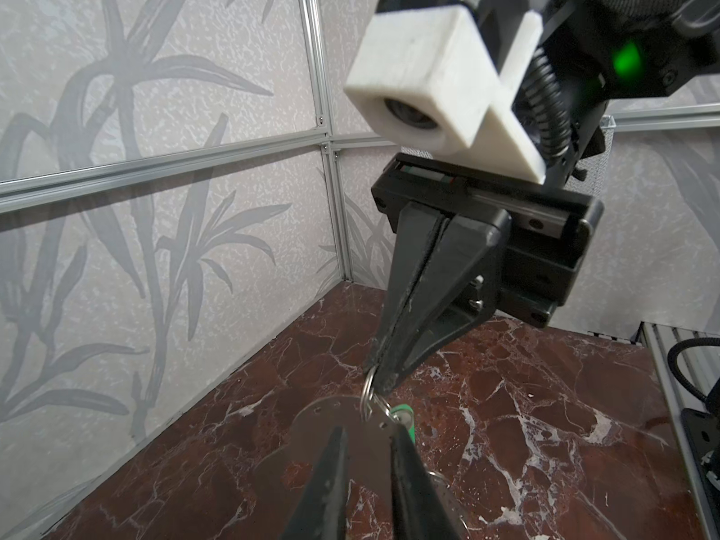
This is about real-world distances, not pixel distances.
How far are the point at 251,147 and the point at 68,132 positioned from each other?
0.889ft

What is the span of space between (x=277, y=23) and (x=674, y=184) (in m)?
0.809

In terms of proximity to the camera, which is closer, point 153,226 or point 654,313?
point 153,226

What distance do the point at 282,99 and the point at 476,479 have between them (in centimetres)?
76.3

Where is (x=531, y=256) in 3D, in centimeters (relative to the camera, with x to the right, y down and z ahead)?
(7.6, -0.5, 13.2)

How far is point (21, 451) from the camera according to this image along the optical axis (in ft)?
1.367

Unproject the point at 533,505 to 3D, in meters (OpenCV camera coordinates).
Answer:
(0.212, 0.268, 0.362)

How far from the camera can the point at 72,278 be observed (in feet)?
1.437

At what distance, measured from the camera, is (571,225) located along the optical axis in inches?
4.66

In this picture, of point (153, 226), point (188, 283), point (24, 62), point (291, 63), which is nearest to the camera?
point (24, 62)

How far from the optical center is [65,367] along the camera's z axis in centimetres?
44.4

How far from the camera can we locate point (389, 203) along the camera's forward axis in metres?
0.160

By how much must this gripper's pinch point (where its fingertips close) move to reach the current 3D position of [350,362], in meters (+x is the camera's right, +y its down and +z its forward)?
(-0.021, 0.123, 0.518)

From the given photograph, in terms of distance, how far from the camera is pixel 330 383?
0.569m

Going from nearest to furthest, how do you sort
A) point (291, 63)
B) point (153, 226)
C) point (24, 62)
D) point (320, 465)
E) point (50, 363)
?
point (320, 465), point (24, 62), point (50, 363), point (153, 226), point (291, 63)

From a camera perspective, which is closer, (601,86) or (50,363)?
(601,86)

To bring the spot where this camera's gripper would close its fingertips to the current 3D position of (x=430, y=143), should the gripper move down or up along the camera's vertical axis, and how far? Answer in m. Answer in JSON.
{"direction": "up", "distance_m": 0.088}

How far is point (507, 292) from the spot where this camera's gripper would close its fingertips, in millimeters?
103

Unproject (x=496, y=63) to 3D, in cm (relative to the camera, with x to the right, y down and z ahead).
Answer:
(3.8, -5.4, 8.3)

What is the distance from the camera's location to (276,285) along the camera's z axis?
29.92 inches

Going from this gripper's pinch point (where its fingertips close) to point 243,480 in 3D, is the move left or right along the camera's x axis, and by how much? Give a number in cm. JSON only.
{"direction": "left", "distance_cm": 16.7}

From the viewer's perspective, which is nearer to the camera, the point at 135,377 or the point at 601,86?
the point at 601,86

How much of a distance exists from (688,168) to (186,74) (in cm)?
85.0

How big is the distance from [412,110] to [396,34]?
0.017 m

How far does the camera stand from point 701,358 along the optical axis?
50.2cm

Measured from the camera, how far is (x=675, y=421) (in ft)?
1.383

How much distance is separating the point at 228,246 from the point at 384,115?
24.02 inches
